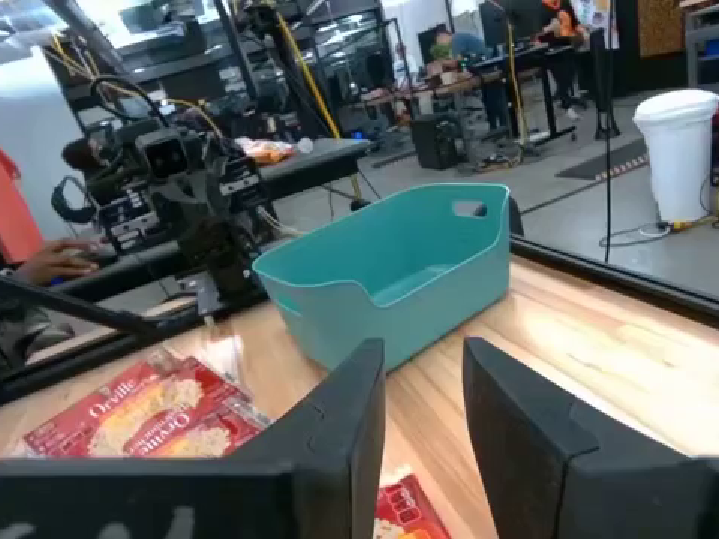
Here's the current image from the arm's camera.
Quick one: the surface at <385, 156> or the surface at <619, 298>, which is farther out from the camera? Use a full sentence.
Between the surface at <619, 298> and the surface at <385, 156>, the one lying at greater depth is the surface at <385, 156>.
camera to the surface at <538, 295> distance pls
Round it. Use a full sentence.
The camera's distance to the surface at <538, 295> comes out to 53 cm.
Verify: the surface at <665, 59> has smaller depth from the camera than the surface at <295, 388>. Reply YES or NO.
NO
How far back from the lens is the surface at <138, 162>? Round it. Use a full sentence.
From the viewpoint of this photo, the surface at <138, 162> is 59 cm away.
What is the direct line distance between the surface at <288, 157> and the surface at <295, 388>? Round it. Use a full sentence.
The actual distance between the surface at <288, 157> and the surface at <295, 388> is close to 79 cm.
From the surface at <138, 162>, how far is the surface at <665, 59>? Round it. Use a full sentence.
The distance from the surface at <138, 162> to the surface at <665, 59> is 540 cm.
Find the depth of the surface at <288, 157>. Round it. Use a full sentence.
From the look of it, the surface at <288, 157> is 118 cm from the camera.
